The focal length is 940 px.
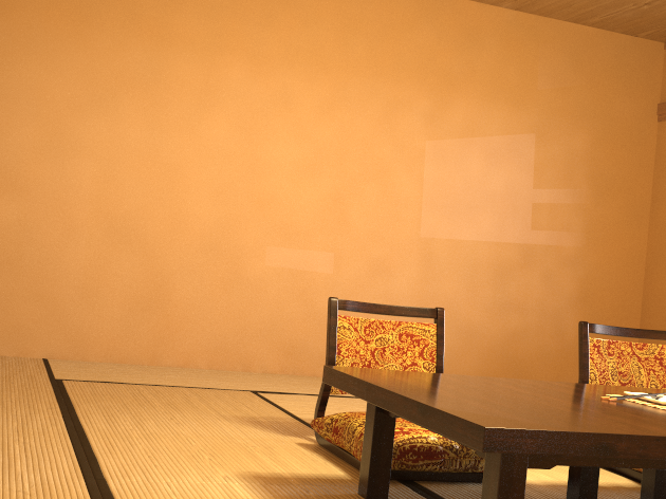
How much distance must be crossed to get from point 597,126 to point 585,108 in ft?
0.51

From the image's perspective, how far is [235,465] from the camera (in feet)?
9.71

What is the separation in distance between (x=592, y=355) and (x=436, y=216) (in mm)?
2246

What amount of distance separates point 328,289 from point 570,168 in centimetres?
191

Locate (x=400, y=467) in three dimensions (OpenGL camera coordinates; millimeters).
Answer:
(211, -686, -2959)

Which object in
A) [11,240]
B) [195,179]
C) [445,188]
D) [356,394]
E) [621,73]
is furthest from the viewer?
[621,73]

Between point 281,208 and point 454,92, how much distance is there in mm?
1390

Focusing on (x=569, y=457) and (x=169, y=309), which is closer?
(x=569, y=457)

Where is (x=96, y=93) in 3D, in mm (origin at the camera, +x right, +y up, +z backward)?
(-1339, 884, -5297)

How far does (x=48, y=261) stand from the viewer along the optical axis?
522 centimetres

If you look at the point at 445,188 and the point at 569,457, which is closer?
the point at 569,457

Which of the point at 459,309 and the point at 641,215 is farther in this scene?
the point at 641,215

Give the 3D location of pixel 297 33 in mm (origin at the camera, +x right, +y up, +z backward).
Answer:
(-216, 1318, -5693)

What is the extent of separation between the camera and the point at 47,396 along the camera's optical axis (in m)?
3.91

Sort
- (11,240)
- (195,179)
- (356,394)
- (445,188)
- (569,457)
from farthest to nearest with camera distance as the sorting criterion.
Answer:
(445,188)
(195,179)
(11,240)
(356,394)
(569,457)

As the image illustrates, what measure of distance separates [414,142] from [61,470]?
12.4 feet

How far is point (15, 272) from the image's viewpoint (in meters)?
5.16

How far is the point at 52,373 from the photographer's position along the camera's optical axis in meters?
4.65

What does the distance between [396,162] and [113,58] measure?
72.4 inches

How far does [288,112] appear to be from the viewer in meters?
5.68

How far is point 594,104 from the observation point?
21.0 feet

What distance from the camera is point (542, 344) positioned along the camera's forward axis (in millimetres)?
6287

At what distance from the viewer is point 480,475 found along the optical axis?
3.09 meters
